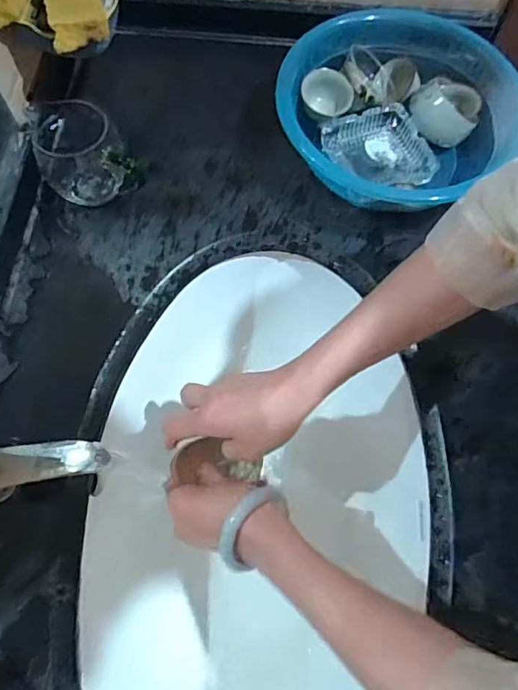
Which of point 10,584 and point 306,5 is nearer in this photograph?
point 10,584

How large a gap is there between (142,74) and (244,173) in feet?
0.609

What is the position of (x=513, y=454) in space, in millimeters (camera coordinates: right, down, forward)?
(235, 96, 516)

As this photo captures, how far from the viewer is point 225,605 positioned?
0.608 m

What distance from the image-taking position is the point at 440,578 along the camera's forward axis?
489 millimetres

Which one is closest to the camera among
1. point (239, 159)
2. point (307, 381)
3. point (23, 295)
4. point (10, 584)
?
point (307, 381)

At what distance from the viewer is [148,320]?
54.6 cm

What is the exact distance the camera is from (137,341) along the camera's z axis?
537 millimetres

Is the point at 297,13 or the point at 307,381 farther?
the point at 297,13

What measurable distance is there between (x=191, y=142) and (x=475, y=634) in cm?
56.3

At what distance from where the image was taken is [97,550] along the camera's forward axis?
0.591 m

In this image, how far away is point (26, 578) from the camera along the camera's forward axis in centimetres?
48.6

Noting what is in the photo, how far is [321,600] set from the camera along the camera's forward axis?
1.282 feet

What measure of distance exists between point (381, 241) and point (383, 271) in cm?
3.7

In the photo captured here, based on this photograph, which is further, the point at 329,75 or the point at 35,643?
the point at 329,75

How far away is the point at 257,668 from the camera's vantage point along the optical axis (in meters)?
0.581

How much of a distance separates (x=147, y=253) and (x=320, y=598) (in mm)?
361

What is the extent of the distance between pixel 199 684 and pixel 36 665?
167 millimetres

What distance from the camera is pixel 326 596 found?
0.391m

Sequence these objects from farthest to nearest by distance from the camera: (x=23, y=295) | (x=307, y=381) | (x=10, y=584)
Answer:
(x=23, y=295) → (x=10, y=584) → (x=307, y=381)

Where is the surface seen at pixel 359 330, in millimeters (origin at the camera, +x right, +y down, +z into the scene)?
(79, -15, 423)

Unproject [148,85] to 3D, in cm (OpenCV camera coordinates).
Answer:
(-13.7, -32.5, 63.2)
